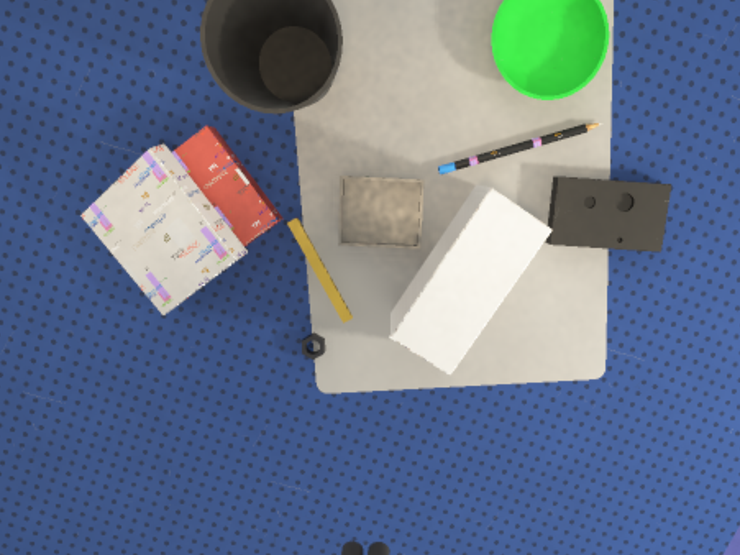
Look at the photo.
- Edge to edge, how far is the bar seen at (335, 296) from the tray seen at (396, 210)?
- About 2.0 centimetres
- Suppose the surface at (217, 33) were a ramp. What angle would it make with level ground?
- About 82 degrees
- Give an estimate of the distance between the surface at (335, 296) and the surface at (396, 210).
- About 8.9 centimetres
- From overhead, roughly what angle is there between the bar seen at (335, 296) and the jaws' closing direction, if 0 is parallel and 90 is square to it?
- About 62 degrees
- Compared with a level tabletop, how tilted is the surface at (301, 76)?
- About 0 degrees
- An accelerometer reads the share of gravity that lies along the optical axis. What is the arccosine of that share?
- About 10 degrees
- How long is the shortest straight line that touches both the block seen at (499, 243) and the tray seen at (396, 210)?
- About 1.0 centimetres
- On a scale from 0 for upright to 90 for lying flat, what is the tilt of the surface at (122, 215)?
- About 69 degrees
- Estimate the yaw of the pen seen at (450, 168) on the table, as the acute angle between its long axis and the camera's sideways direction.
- About 16 degrees
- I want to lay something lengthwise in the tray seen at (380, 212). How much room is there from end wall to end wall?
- About 6.4 centimetres
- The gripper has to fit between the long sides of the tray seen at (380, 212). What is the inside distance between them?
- About 5.2 centimetres
